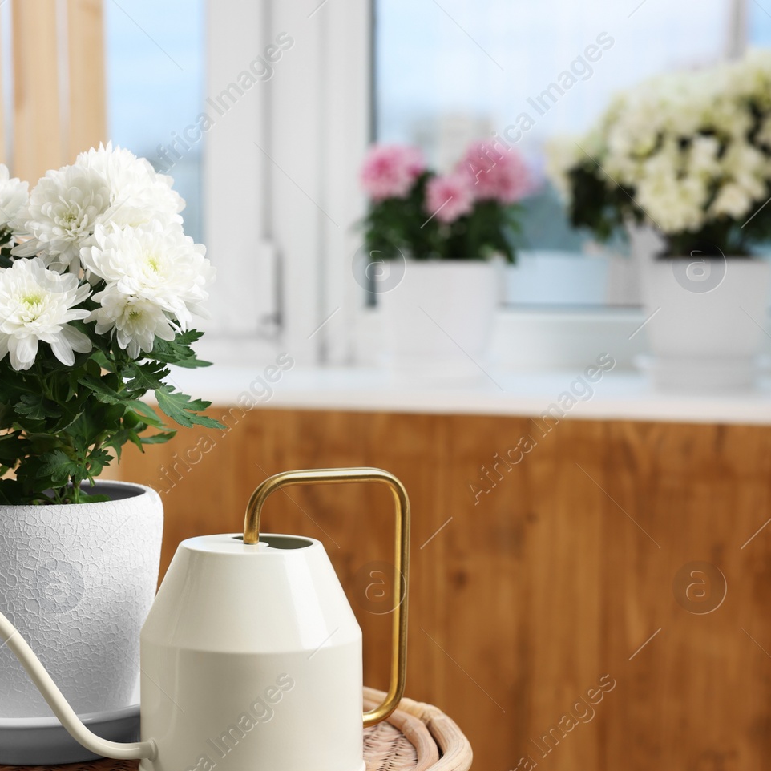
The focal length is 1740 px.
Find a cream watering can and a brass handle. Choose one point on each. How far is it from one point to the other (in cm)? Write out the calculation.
Cream watering can: pixel (248, 660), depth ≈ 98.9 cm
Brass handle: pixel (401, 557), depth ≈ 107.6 cm
Gap across the image ≈ 11.0 cm
Depth gap = 107.6 - 98.9 = 8.7 cm
Total distance = sqrt(gap across the image^2 + depth gap^2) = sqrt(11.0^2 + 8.7^2) = 14.0 cm
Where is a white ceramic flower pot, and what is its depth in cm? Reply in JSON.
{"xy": [39, 594], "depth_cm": 105.3}
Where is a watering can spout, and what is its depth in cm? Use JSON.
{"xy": [45, 676], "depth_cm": 102.5}
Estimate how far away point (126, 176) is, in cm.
106.2
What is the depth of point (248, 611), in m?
0.998
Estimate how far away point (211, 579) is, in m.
1.008
